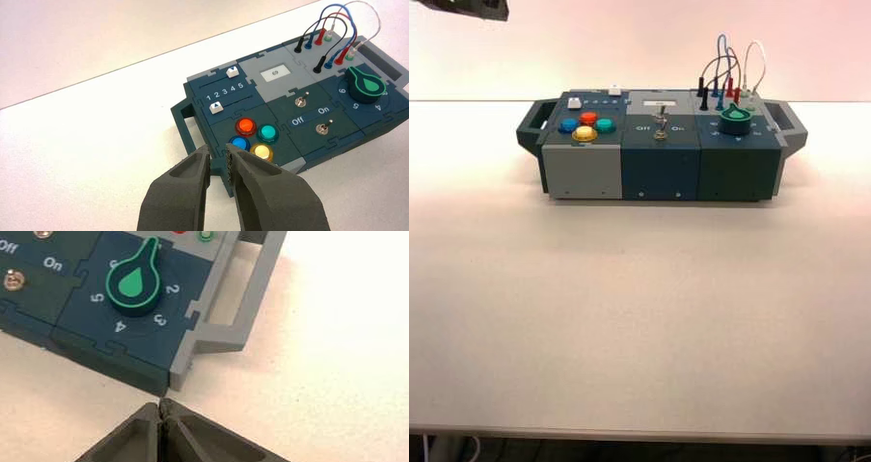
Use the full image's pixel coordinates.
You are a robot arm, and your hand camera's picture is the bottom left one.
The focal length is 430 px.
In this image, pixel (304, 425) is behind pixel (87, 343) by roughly 3.3 inches.
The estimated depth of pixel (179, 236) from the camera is 14.4 inches.
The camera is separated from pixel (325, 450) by 16.3 inches.
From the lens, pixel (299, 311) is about 17.7 inches away.
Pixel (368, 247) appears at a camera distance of 18.7 inches.
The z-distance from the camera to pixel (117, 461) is 3.5 inches.
